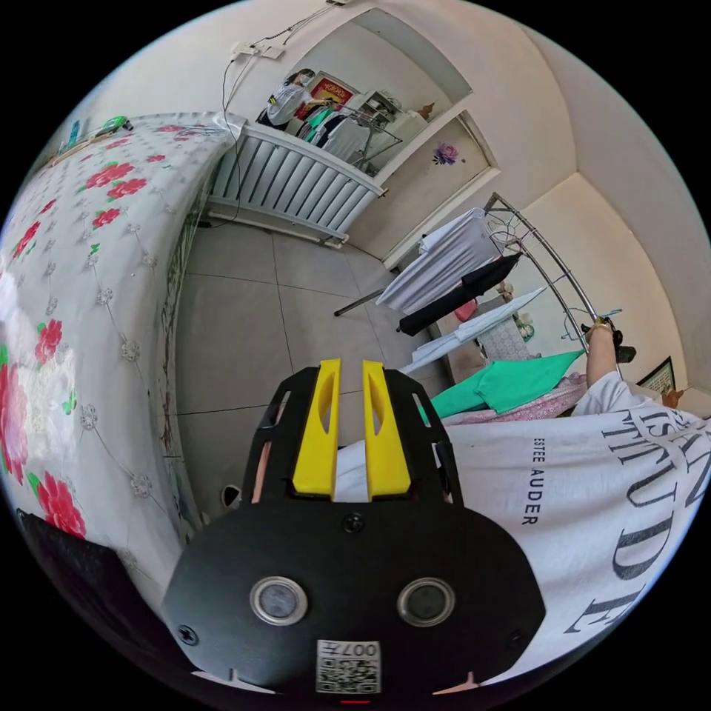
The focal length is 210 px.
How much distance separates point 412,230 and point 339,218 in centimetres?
122.3

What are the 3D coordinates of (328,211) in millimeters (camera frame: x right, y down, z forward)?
(-312, -1628, 1893)

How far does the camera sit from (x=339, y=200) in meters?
1.791

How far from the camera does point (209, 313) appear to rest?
1.181 metres

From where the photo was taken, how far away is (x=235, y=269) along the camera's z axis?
1.431 metres

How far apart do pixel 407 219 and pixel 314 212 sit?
1334 mm

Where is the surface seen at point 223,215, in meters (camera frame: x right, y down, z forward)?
(-1.243, -1.367, 1.402)

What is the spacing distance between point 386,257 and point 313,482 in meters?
3.535

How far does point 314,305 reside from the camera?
183.1cm

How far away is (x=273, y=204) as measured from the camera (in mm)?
1598

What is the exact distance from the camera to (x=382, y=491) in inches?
2.43

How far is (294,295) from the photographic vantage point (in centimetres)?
172.9

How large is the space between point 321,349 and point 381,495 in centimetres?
166.0

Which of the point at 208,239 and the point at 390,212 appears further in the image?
the point at 390,212

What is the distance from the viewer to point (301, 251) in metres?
2.028

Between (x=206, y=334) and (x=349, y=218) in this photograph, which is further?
(x=349, y=218)

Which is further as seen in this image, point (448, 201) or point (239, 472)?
point (448, 201)

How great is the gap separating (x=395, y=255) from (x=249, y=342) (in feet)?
8.643

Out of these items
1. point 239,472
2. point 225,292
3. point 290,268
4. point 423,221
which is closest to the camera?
point 239,472

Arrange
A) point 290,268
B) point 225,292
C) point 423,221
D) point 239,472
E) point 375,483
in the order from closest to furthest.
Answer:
point 375,483
point 239,472
point 225,292
point 290,268
point 423,221

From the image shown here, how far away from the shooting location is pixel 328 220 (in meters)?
2.010

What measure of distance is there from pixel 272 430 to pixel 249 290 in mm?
1703

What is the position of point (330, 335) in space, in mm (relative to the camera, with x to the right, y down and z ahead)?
(-235, -244, 1813)
